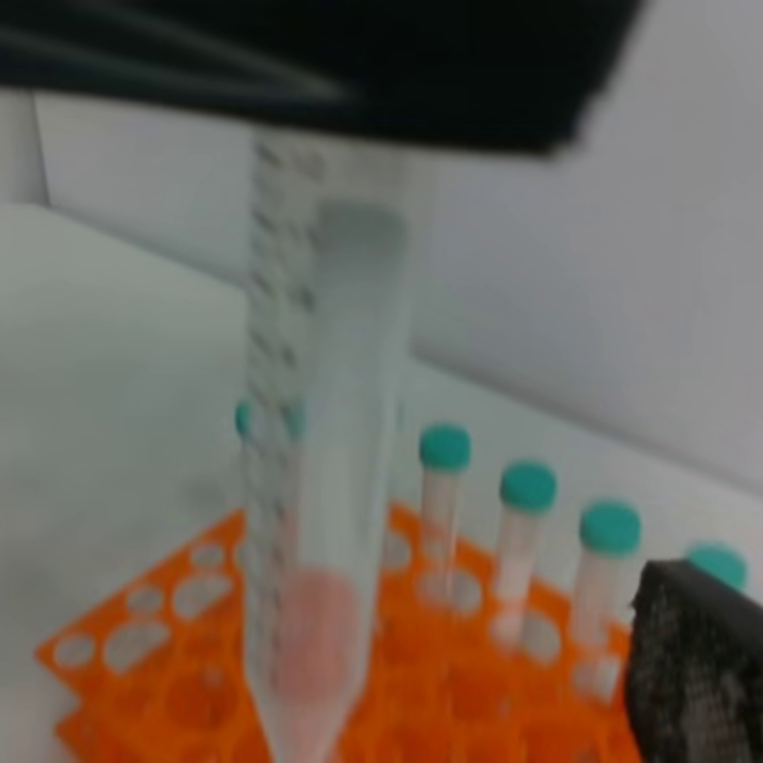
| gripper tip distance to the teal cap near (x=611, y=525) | 28.8 cm |
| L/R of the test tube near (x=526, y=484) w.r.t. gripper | Right |
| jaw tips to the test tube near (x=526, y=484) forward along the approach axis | 24.4 cm |
